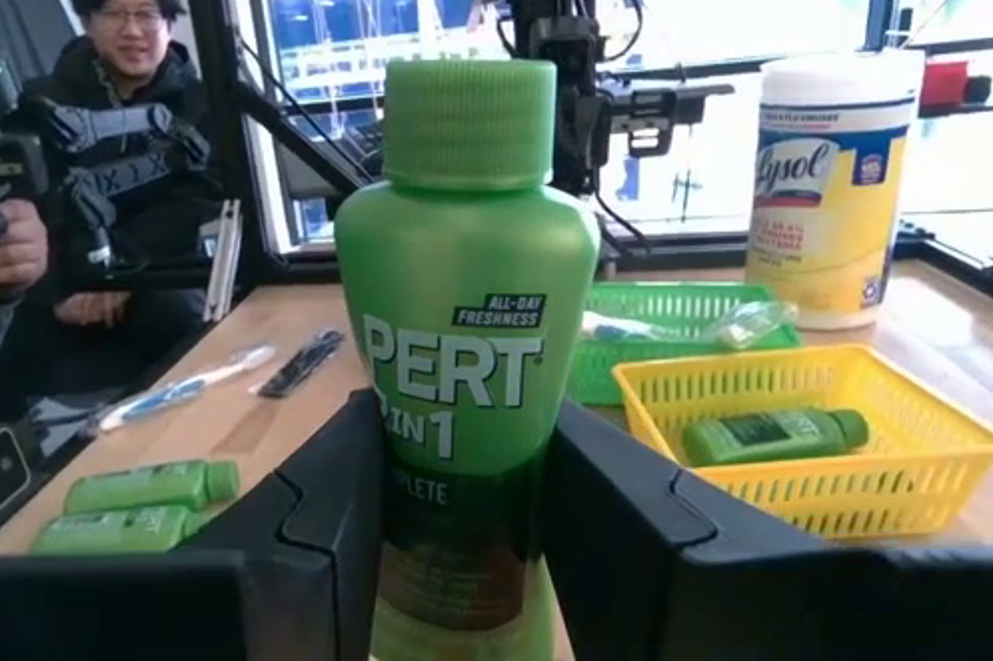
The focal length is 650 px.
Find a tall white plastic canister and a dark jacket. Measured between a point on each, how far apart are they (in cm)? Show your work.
Tall white plastic canister: at (840, 98), depth ≈ 47.3 cm
Dark jacket: at (164, 210), depth ≈ 95.5 cm
Gap across the image ≈ 67.1 cm
Depth gap = 95.5 − 47.3 = 48.2 cm
Distance = √(gap across the image² + depth gap²) = √(67.1² + 48.2²) = 82.6 cm
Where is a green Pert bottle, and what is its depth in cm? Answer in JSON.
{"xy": [466, 242], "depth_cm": 7.5}
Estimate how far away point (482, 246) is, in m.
0.075
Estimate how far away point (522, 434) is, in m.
0.086
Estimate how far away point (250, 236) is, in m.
0.773
